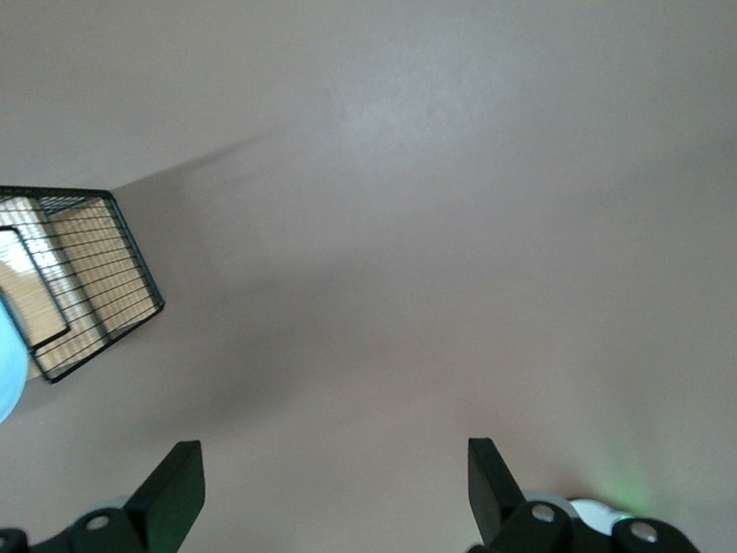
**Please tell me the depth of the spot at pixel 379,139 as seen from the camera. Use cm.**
~56.8 cm.

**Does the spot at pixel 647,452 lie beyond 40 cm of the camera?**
Yes.

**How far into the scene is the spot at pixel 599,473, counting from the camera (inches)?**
~26.7 in.

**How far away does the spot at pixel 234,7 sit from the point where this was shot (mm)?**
~531 mm.

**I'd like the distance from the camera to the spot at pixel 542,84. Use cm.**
~56.9 cm.

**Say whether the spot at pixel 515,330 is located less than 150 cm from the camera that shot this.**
Yes.

